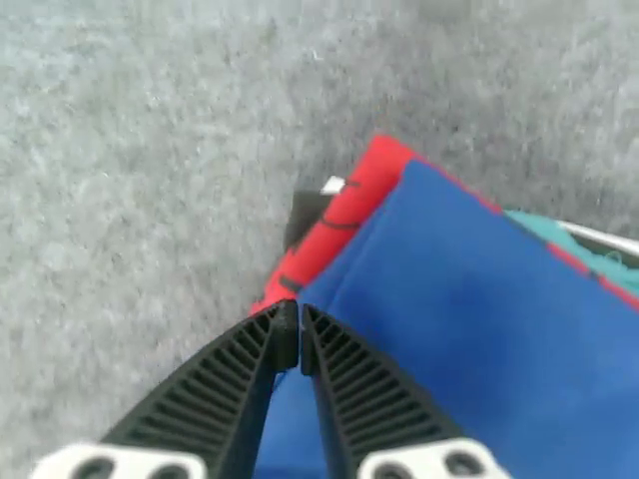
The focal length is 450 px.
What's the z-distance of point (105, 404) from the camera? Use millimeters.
187

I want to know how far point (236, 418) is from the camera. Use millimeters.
87

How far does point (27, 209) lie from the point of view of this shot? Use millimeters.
187

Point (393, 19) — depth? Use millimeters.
185

